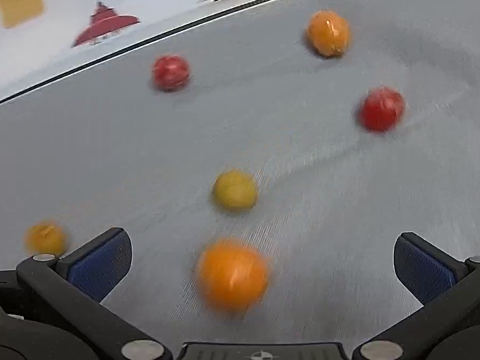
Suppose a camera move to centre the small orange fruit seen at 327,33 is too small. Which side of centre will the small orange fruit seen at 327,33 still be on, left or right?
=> Right
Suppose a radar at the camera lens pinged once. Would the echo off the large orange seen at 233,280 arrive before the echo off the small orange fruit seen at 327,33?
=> Yes
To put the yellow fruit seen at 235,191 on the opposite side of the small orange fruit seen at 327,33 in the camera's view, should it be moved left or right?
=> Right
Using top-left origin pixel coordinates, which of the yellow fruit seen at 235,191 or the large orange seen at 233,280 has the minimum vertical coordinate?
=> The yellow fruit
